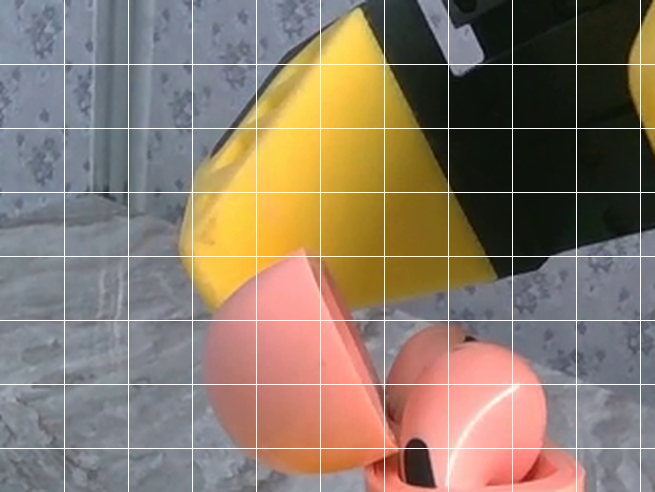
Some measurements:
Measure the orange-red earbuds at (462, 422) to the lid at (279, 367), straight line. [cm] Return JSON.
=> {"estimate_cm": 1.7}
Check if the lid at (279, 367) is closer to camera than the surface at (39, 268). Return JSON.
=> {"estimate": true}
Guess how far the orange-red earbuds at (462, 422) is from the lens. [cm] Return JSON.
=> {"estimate_cm": 7.1}
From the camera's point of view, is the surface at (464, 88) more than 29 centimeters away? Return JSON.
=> {"estimate": false}
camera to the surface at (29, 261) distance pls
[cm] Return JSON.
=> {"estimate_cm": 73.3}
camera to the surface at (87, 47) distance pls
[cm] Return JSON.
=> {"estimate_cm": 86.3}
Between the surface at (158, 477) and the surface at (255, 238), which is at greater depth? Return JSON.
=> {"estimate": "surface at (158, 477)"}
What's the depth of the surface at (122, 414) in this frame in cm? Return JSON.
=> {"estimate_cm": 55.3}
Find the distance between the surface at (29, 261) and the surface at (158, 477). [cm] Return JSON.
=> {"estimate_cm": 30.3}
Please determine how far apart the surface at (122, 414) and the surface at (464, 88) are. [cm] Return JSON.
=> {"estimate_cm": 44.9}
